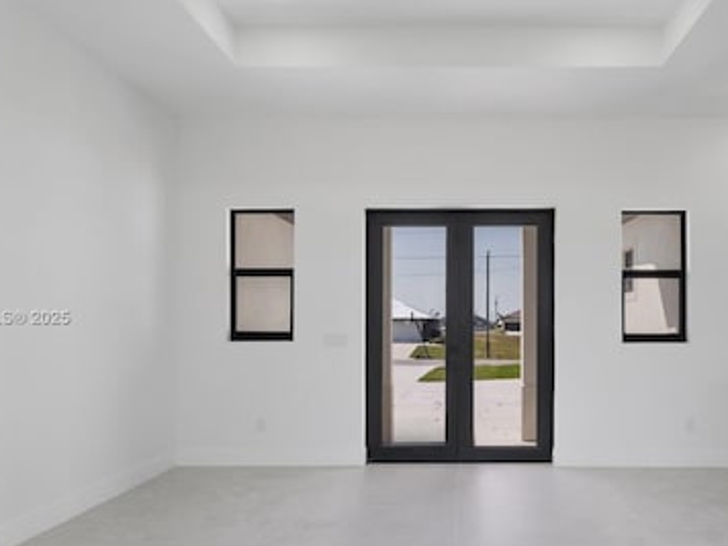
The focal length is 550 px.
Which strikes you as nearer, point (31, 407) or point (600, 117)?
point (31, 407)

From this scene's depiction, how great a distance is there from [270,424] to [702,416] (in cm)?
372

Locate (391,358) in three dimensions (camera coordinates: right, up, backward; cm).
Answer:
(28, -77, -489)

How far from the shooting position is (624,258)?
458cm

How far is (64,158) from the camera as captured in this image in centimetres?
389

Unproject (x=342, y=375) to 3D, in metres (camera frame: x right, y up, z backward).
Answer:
(-0.15, -0.90, -4.84)

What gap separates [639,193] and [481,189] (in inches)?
54.1

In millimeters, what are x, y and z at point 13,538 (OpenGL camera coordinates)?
(-1842, -1450, -3264)

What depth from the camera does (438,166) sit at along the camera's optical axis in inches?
191

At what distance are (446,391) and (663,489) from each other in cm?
191

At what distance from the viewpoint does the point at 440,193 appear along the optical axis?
482 cm

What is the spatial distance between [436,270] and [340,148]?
53.0 inches

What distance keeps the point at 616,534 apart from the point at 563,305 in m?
2.12

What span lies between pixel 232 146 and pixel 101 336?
198 cm

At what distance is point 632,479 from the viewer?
3909mm

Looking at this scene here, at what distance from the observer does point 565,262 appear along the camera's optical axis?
459cm

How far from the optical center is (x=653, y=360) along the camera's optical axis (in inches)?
172

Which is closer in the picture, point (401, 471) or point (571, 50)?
point (571, 50)

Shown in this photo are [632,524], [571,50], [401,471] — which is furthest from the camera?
[401,471]

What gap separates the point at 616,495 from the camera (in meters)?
3.53

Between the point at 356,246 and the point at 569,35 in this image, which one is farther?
the point at 356,246

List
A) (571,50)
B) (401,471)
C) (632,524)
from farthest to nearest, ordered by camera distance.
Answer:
(401,471) > (571,50) > (632,524)

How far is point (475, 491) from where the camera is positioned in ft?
12.5
